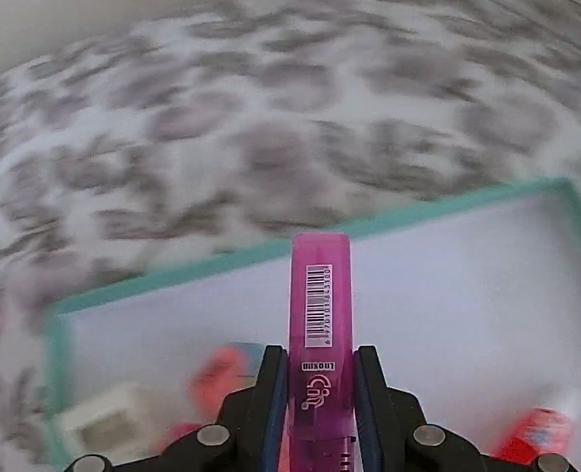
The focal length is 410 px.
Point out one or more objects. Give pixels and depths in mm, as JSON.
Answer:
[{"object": "pink lighter", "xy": [320, 313], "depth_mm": 124}]

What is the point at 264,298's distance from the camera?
20.7cm

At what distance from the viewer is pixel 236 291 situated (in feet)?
0.692

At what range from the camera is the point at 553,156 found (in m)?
0.214

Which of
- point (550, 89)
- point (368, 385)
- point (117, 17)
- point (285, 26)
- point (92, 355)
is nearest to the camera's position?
point (368, 385)

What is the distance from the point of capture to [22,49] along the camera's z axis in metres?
0.398

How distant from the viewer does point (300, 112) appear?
259mm

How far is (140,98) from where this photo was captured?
300 mm

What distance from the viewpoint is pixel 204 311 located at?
210 mm

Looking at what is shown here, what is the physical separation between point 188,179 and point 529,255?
0.205 meters

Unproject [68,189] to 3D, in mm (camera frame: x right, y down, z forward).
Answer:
(-166, -36, 274)

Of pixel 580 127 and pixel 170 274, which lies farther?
pixel 580 127

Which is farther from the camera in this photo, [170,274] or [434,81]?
[434,81]

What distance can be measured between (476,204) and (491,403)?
9.7cm

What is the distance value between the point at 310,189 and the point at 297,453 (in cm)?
15.4

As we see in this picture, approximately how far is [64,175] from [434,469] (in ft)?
1.015

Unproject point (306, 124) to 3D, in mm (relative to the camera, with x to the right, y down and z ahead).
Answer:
(10, -71, 253)

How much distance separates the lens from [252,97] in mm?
274
